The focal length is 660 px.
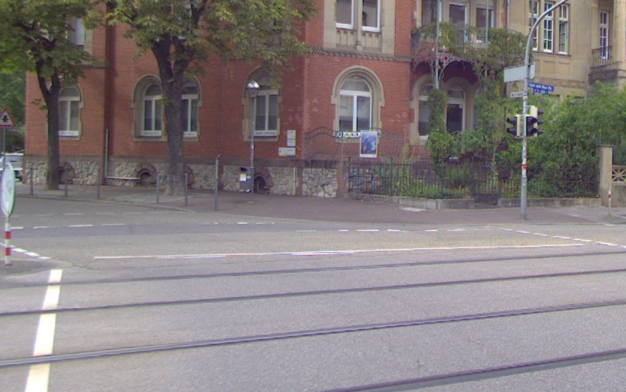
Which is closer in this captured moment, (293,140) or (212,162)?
(293,140)

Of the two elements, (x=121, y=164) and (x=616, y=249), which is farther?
(x=121, y=164)

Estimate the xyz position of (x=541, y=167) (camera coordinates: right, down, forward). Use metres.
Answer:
(7.71, -0.90, 21.53)

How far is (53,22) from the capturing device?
31635 millimetres

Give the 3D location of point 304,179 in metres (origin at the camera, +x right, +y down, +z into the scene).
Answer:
(-0.26, -0.57, 23.95)

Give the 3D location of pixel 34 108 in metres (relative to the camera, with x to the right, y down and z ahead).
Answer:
(-12.66, -3.89, 31.67)

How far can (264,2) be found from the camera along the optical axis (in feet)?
63.2

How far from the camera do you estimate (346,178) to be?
2287cm

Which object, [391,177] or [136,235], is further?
[391,177]

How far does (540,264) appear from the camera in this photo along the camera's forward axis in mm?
8771

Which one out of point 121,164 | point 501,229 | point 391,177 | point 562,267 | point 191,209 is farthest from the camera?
point 121,164

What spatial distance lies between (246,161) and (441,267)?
18.2 meters

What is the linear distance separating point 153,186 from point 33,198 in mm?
4679

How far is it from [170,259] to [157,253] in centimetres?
84

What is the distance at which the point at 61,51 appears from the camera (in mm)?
26017

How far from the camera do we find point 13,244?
35.2ft

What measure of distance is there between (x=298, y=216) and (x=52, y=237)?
6.33m

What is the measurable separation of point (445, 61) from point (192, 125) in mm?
10915

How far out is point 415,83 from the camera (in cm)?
2582

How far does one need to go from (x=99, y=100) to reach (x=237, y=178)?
1186 cm

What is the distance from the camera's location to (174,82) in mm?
23630

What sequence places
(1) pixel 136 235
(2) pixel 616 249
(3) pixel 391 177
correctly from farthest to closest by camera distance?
(3) pixel 391 177, (1) pixel 136 235, (2) pixel 616 249

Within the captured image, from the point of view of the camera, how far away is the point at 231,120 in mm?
26452
